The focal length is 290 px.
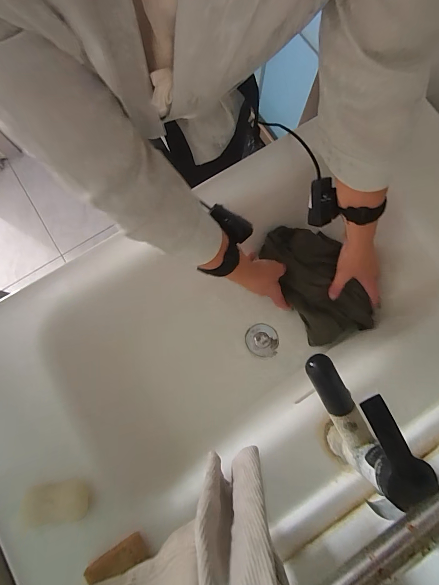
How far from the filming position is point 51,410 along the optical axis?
0.426 m

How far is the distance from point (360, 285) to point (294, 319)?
134 mm

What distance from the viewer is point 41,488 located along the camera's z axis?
38.9cm

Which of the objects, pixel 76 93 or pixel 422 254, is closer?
pixel 76 93

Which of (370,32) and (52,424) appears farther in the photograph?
(52,424)

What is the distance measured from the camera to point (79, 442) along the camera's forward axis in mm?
421

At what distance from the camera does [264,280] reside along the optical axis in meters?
0.460

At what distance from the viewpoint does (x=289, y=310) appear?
56.1 centimetres

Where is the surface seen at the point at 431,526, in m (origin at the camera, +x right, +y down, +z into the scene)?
(0.118, 0.129, 0.166)

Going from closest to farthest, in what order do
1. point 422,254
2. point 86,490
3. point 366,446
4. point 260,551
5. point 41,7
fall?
1. point 41,7
2. point 260,551
3. point 366,446
4. point 86,490
5. point 422,254

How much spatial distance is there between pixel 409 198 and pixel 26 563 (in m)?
0.772

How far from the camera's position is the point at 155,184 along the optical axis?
289 millimetres

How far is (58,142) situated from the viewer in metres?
0.218

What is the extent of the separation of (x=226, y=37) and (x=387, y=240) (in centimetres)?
44.2

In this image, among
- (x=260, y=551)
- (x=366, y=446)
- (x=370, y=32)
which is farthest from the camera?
(x=366, y=446)

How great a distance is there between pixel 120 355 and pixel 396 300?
1.592 feet

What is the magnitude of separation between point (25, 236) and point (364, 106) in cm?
153.1

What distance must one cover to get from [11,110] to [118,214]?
0.106 meters

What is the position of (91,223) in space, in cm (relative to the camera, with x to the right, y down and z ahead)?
(-59.0, -31.8, 134.8)

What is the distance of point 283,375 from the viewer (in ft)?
1.840

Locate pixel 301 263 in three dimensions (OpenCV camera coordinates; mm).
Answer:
(145, -51, 521)

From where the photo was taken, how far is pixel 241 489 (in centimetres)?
26.8

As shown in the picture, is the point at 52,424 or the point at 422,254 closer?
the point at 52,424
